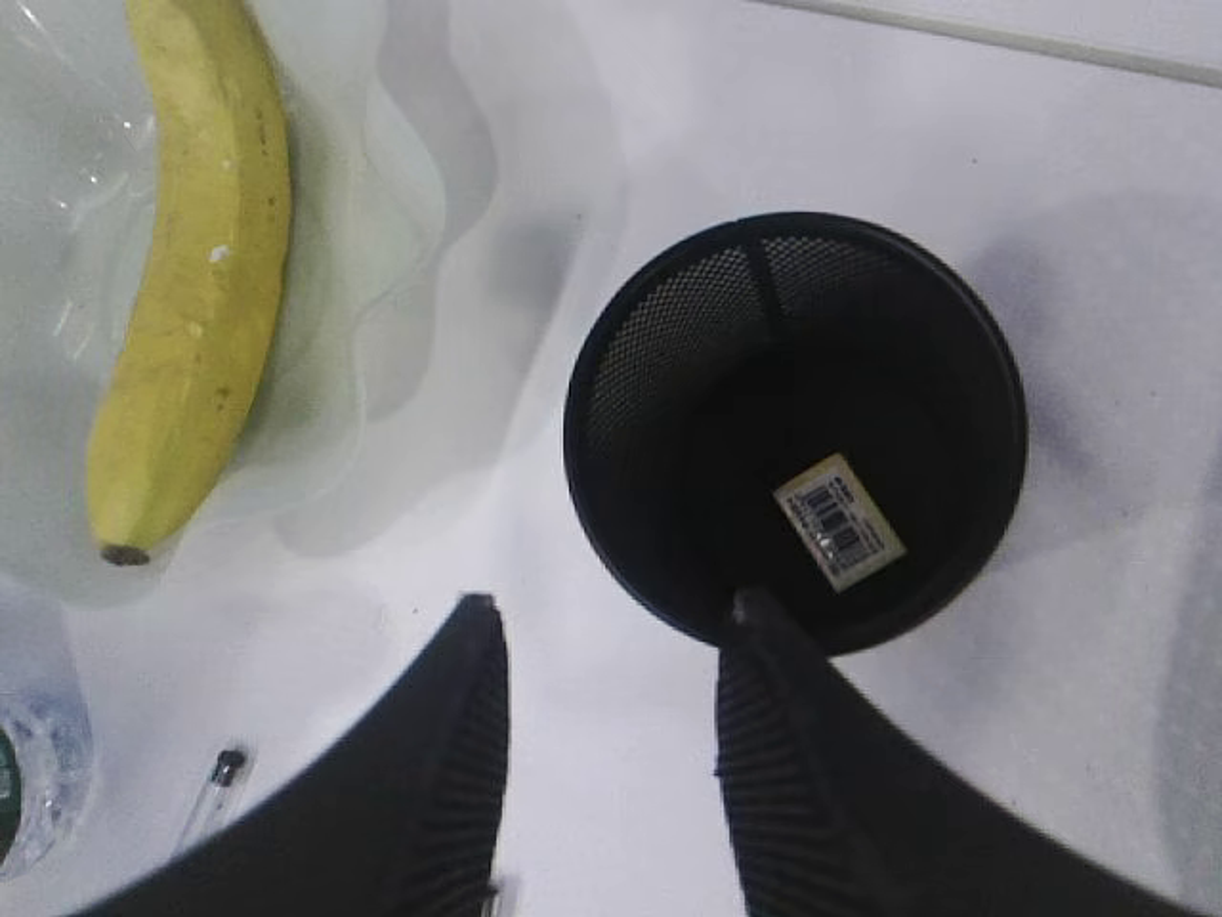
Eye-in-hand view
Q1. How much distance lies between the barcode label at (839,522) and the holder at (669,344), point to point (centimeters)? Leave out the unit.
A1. 7.9

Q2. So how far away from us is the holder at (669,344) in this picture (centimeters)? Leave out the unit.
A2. 21.3

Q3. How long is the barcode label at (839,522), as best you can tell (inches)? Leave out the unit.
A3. 1.3

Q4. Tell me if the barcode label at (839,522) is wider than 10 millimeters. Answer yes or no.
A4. Yes.

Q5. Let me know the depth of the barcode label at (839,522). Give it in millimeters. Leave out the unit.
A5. 256

